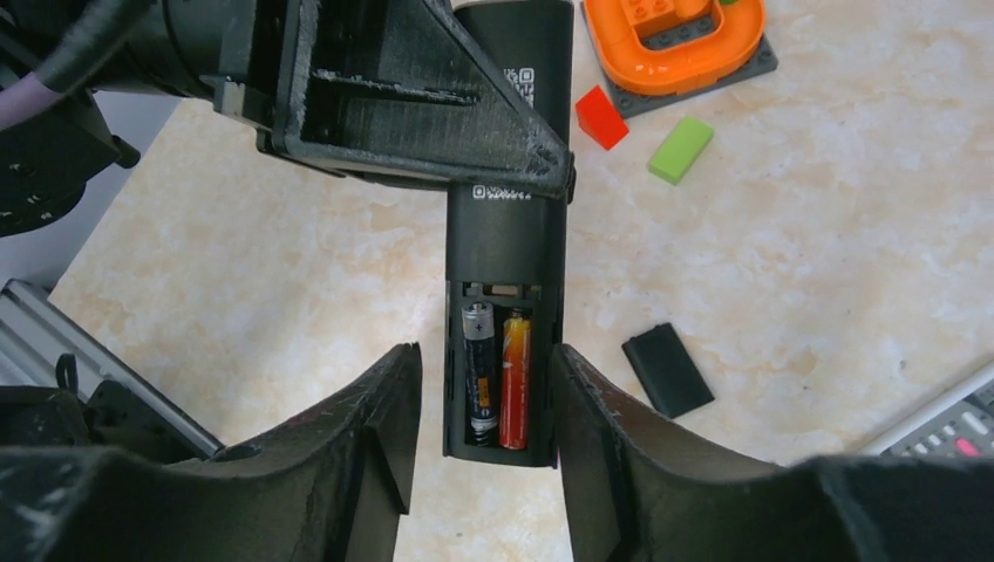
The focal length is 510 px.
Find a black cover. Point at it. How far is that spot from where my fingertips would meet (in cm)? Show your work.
Where the fingertips would meet: pixel (483, 354), depth ≈ 14.9 cm
Black cover: pixel (666, 369), depth ≈ 35.3 cm
Ahead = object depth - fingertip depth = 35.3 - 14.9 = 20.4 cm
Right of the fingertips ≈ 12.2 cm
Down from the fingertips ≈ 3.9 cm
Total distance = sqrt(ahead^2 + right^2 + down^2) = sqrt(20.4^2 + 12.2^2 + 3.9^2) = 24.1 cm
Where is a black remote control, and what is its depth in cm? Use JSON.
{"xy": [506, 240], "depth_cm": 16.0}
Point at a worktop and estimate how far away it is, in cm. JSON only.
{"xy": [821, 234], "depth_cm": 35.9}
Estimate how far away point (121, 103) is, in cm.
56.6
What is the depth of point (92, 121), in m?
0.191
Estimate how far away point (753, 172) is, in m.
0.383
